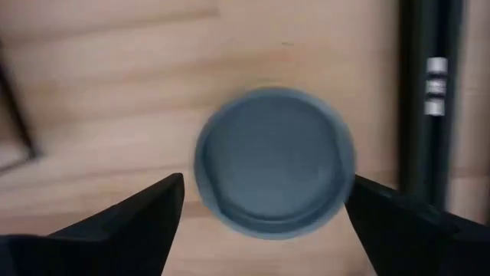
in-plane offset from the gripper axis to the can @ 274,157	Right by 0.1in, up by 0.5in.
